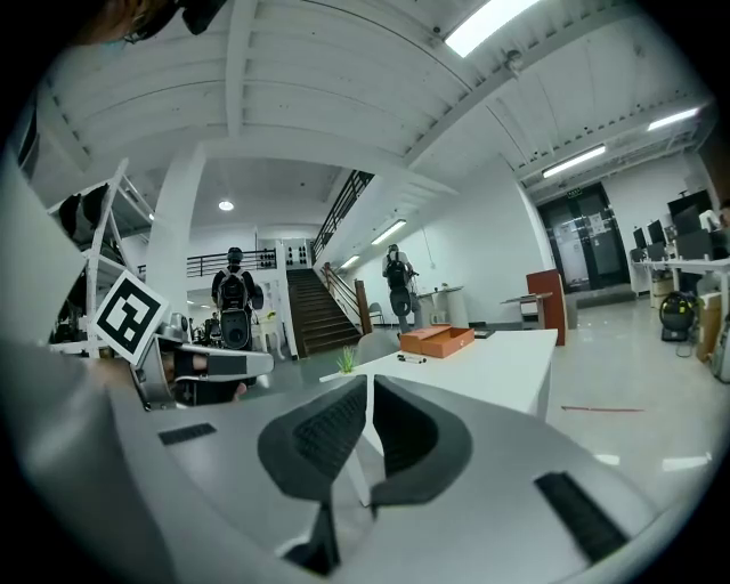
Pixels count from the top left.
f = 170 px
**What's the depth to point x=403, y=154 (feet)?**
approximately 6.6 feet

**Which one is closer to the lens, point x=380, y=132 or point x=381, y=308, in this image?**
point x=380, y=132

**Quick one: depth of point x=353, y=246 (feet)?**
approximately 16.8 feet

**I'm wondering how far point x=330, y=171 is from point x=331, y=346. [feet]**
approximately 19.5 feet

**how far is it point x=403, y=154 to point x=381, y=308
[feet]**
approximately 13.5 feet

